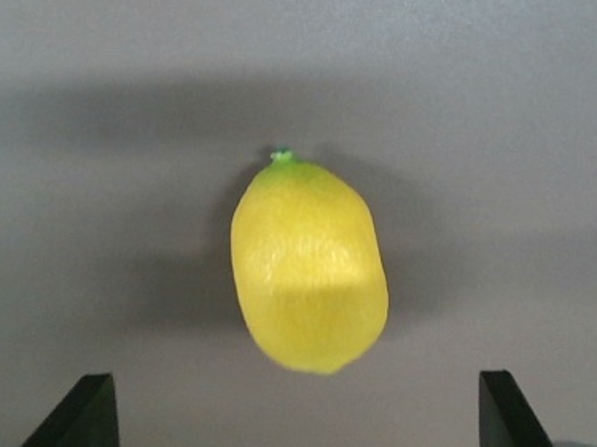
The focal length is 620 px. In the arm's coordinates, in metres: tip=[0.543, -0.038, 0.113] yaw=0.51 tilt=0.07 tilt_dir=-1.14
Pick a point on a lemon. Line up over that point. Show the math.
Lemon: pixel (309, 277)
Going straight down, the gripper lands at: (309, 285)
Gap right in the image ≈ -0.001 m
Gap up in the image ≈ 0.003 m
Image right, in the arm's axes = (cos(yaw), sin(yaw)) = (cos(0.51), sin(0.51)) = (0.873, 0.488)
Image up, in the arm's axes = (-sin(yaw), cos(yaw)) = (-0.488, 0.873)
Move = gap right × image right + gap up × image up = -0.001 × (0.873, 0.488) + 0.003 × (-0.488, 0.873) = (-0.002, 0.002) m
New position = tip + move = (0.543, -0.038) + (-0.002, 0.002) = (0.541, -0.036) m
Distance to move = √((-0.002)² + 0.002²) = 0.003 m
Lined up before moving (within 0.02 m)? 0.003 < 0.02, so yes
